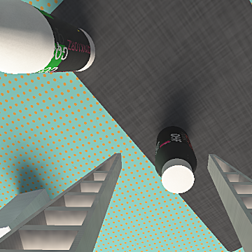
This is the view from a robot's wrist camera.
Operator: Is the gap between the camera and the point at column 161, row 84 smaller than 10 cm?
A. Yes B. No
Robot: B
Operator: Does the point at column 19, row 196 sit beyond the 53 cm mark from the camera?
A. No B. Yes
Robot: A
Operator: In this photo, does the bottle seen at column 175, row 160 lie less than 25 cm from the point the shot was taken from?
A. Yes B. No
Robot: A
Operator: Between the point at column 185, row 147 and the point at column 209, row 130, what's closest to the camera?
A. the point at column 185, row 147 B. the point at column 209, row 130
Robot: A
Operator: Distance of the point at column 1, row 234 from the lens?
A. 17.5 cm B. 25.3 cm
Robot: B
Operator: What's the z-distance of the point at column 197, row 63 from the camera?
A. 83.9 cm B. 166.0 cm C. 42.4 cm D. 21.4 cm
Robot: D
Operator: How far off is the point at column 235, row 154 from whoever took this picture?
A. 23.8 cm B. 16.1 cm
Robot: A
